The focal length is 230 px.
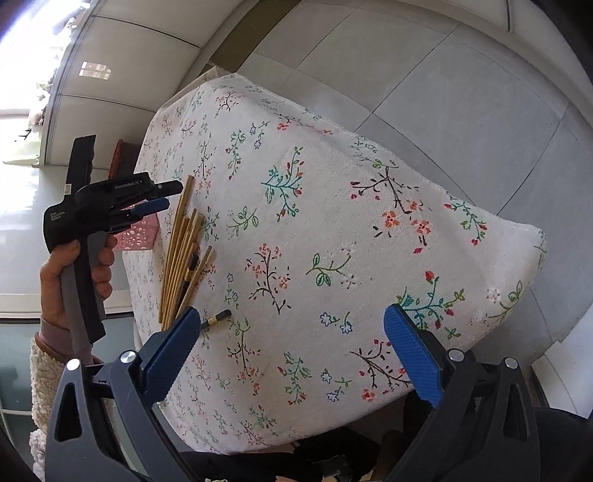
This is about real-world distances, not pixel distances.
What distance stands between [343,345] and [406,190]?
109mm

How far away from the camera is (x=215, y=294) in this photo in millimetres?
230

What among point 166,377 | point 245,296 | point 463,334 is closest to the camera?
point 166,377

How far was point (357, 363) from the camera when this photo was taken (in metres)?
0.132

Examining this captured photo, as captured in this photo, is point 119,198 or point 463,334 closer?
point 463,334

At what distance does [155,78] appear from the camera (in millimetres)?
725

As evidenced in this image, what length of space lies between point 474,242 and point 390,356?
8.7cm

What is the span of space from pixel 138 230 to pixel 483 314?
0.439m

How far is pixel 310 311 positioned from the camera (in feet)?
0.511

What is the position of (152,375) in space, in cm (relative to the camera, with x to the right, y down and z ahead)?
(-5.1, 4.8, 6.2)

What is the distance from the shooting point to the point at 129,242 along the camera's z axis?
328 mm

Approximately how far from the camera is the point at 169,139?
35.2 cm

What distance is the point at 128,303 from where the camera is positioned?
54.8 cm

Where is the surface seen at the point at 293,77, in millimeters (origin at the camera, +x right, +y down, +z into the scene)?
(3, -453, 498)

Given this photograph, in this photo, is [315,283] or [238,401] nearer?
[315,283]

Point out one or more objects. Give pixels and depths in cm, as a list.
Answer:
- chopsticks (181,256): 26.9 cm

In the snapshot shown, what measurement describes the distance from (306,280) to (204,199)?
6.32 inches

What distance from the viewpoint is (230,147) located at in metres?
0.218
